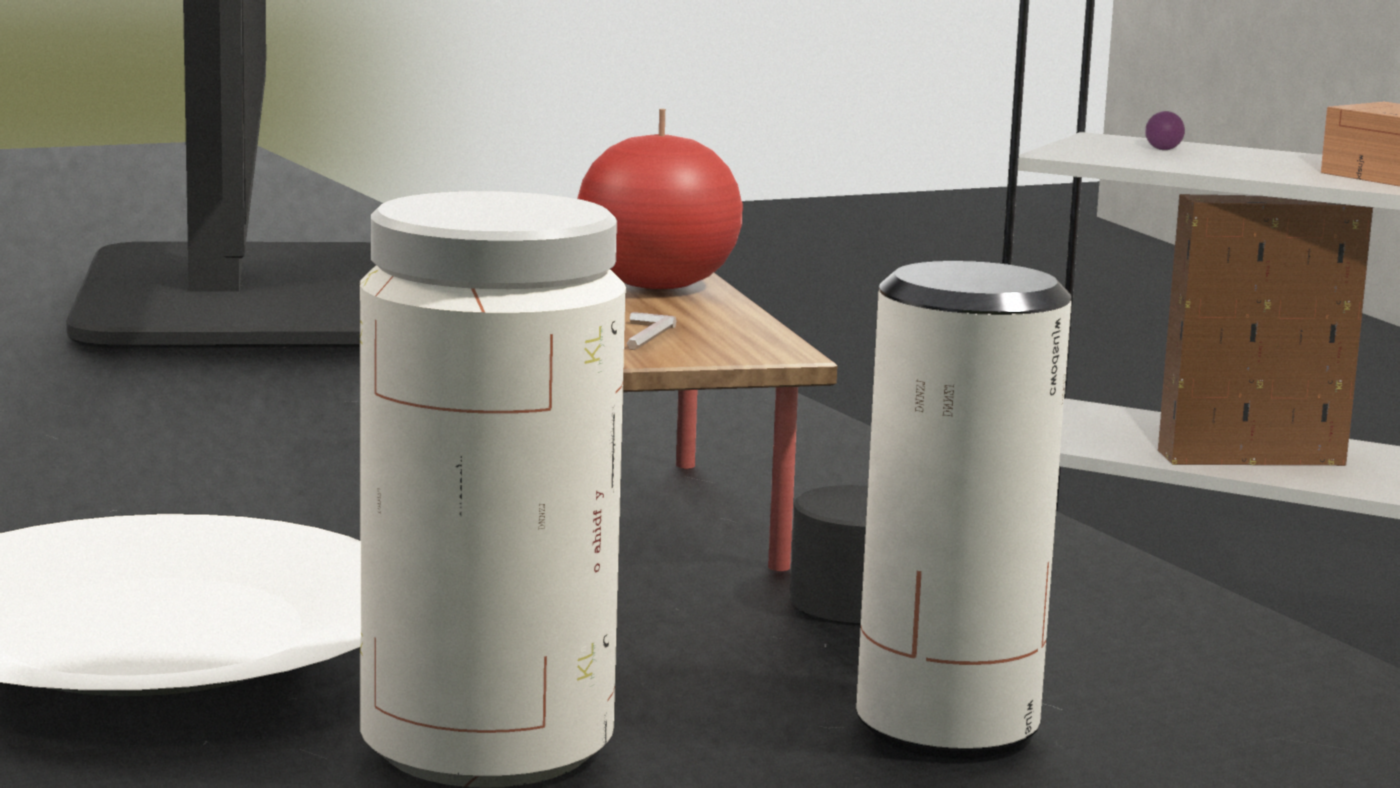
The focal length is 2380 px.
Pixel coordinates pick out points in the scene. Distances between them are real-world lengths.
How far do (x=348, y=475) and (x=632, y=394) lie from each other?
178mm

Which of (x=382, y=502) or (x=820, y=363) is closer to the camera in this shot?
(x=382, y=502)

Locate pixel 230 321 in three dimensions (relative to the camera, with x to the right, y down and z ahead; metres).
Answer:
(-0.224, -0.035, 1.133)

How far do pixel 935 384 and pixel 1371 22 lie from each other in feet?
14.751

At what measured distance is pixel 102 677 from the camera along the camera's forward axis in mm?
679

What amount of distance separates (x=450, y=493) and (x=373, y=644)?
0.179 ft

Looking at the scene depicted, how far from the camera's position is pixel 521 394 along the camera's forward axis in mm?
609

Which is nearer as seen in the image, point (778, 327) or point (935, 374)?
point (935, 374)

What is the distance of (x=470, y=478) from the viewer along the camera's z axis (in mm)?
613

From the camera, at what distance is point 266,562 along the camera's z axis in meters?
0.789

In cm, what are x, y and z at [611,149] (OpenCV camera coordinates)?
(-3.3, -9.2, 89.6)

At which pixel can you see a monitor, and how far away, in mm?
(213,286), 1197 mm

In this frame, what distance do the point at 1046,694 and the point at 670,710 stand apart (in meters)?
0.116

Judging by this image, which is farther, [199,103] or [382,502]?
[199,103]

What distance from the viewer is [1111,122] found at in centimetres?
591.6

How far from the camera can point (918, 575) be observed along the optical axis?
0.657m

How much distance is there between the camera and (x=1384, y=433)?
13.099ft

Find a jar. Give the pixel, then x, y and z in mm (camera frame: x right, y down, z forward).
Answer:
(490,485), at (-54, 24, 614)

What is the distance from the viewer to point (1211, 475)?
2491 millimetres
